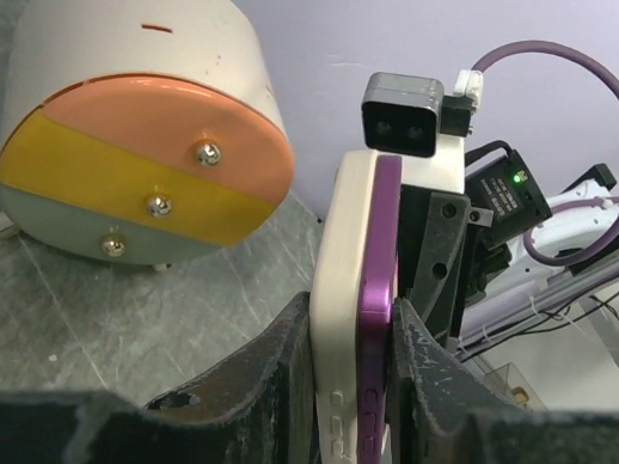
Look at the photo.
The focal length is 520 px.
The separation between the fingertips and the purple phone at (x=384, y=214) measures 2.8cm.
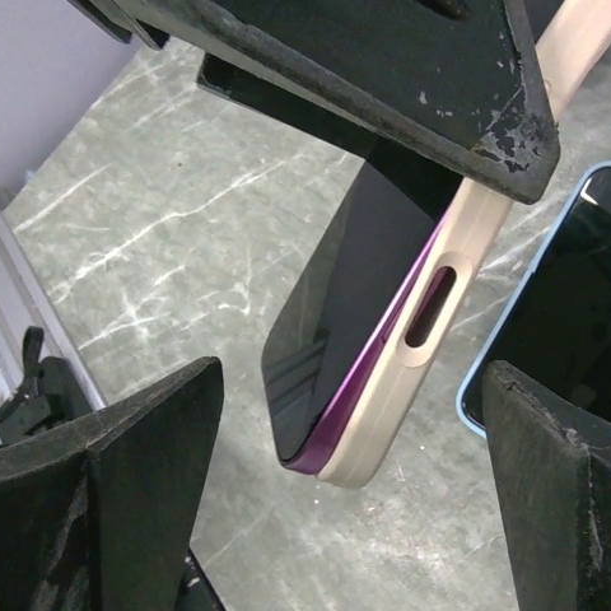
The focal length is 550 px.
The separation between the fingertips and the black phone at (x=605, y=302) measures 16.0cm.
